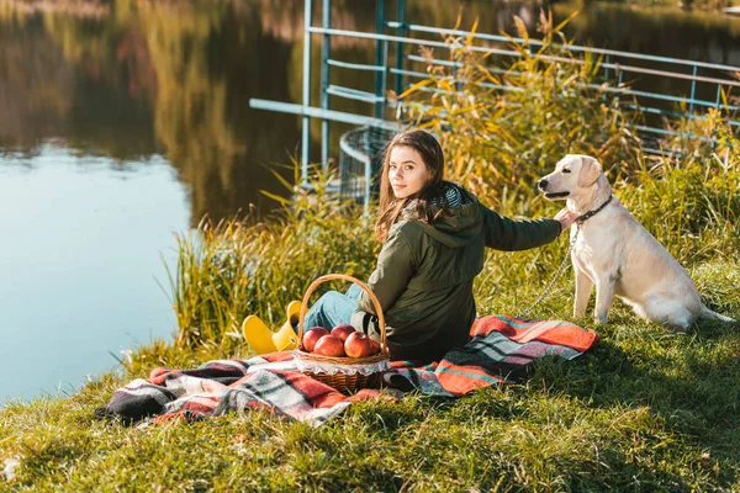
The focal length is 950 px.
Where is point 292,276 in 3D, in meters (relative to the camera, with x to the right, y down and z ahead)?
(-0.53, 0.21, 6.52)

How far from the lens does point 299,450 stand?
3.08 metres

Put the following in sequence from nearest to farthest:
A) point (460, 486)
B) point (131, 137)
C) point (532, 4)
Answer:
point (460, 486) → point (131, 137) → point (532, 4)

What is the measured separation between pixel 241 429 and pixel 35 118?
1363cm

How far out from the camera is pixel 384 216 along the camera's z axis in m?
3.96

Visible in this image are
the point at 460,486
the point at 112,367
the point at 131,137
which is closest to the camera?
the point at 460,486

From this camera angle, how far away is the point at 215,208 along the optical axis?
37.9ft

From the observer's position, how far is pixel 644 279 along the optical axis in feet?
14.0

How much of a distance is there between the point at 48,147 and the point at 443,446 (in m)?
12.0

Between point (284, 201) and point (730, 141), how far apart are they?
310cm

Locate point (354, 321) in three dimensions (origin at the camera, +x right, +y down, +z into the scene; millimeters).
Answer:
(-64, 310, 3945)

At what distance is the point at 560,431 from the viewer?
10.8 ft

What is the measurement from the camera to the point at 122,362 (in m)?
6.24

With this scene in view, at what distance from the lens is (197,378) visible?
3.80 meters

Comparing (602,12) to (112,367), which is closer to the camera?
(112,367)

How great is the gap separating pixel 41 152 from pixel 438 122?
28.1 feet

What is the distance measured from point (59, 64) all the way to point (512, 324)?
57.7 ft

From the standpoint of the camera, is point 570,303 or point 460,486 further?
point 570,303

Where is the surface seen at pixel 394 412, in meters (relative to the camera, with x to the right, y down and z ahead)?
(0.09, 0.59, 3.39)

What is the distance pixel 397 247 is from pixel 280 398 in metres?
0.75

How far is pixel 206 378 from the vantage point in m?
3.83

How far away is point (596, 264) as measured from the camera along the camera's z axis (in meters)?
4.23

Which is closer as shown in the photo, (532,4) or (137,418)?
(137,418)
